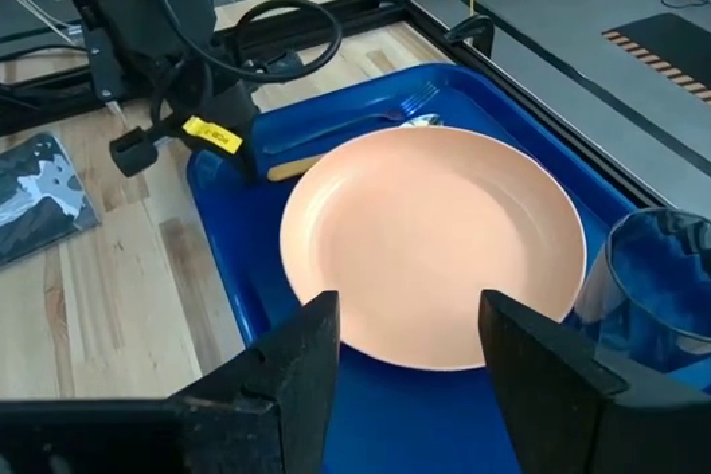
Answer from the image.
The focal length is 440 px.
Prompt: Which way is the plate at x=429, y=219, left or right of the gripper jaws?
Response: right

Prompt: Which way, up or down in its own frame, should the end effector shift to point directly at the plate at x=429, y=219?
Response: down

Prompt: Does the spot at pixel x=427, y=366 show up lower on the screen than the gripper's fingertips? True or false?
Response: True.

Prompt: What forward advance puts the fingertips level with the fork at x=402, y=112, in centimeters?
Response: 43.3

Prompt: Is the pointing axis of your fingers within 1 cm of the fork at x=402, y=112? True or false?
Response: False.

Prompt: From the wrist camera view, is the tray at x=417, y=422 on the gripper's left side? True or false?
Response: False.

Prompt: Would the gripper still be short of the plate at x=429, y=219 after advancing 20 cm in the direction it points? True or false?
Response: True.

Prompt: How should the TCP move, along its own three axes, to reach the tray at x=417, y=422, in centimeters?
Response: right by 1.9, down by 17.4 and forward by 14.1

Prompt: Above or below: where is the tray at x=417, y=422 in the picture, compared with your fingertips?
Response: Below.

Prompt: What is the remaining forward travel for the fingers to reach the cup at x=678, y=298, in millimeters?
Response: 149

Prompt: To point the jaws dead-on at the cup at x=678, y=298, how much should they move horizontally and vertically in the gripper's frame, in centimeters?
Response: right by 18.3 and down by 8.1

